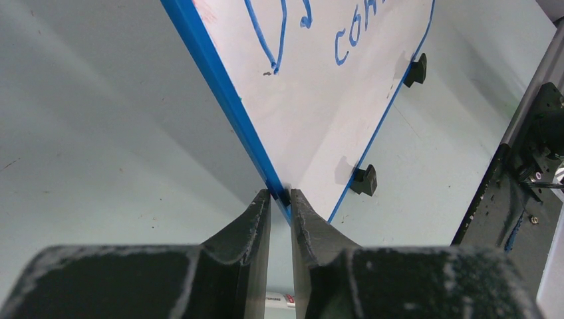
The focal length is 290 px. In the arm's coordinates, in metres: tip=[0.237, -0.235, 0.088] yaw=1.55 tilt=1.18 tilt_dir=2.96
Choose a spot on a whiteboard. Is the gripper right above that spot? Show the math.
Whiteboard: pixel (302, 61)
Spot straight below the gripper: (280, 196)
Offset right in the image ≈ -0.007 m, after correcting for the viewing angle (in raw pixels, the point is right of the landing spot)
Offset up in the image ≈ 0.051 m
Image right, in the arm's axes = (cos(yaw), sin(yaw)) = (cos(1.55), sin(1.55)) = (0.021, 1.000)
Image up, in the arm's axes = (-sin(yaw), cos(yaw)) = (-1.000, 0.021)
Move = offset right × image right + offset up × image up = -0.007 × (0.021, 1.000) + 0.051 × (-1.000, 0.021) = (-0.051, -0.006) m
New position = tip + move = (0.237, -0.235) + (-0.051, -0.006) = (0.186, -0.241) m
Distance to move = √((-0.051)² + (-0.006)²) = 0.051 m
Lined up (within 0.02 m)? 0.051 ≥ 0.02, so no
